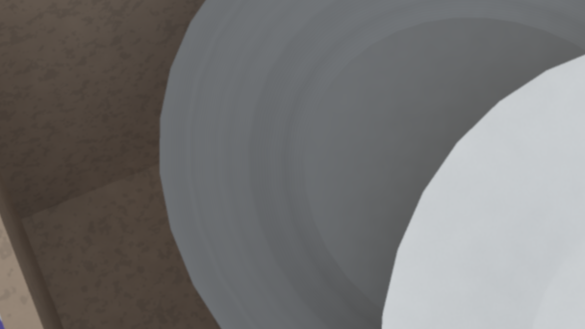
**Can you tell me which is farther away, the spot at pixel (45, 160) or the spot at pixel (284, 251)?**
spot at pixel (45, 160)

**Can you tell me which is farther away, the spot at pixel (9, 2) or the spot at pixel (58, 111)?**
spot at pixel (58, 111)

**Can you tell me which is farther away, the spot at pixel (524, 65) or the spot at pixel (11, 111)?**
spot at pixel (11, 111)

**Checking: how far is the spot at pixel (364, 176) from my camera right now (millimetres)? Digits only.**
378

**Let me check the distance from the spot at pixel (364, 176) to the spot at pixel (284, 251). (Unit: millimetres) Digits only.**
38

